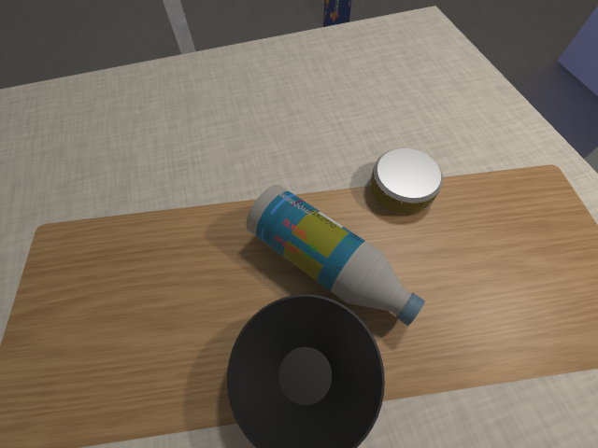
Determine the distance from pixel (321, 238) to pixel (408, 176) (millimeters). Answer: 151
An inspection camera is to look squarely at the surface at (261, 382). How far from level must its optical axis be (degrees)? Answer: 45
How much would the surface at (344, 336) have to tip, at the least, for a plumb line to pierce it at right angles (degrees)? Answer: 46
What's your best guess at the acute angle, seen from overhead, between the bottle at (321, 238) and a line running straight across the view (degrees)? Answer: 38
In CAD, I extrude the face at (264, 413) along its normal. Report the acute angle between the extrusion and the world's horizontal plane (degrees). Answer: 44
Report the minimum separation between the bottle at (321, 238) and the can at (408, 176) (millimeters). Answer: 73
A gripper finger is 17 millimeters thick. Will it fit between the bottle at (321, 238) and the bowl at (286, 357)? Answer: No
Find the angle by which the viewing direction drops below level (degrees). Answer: 60
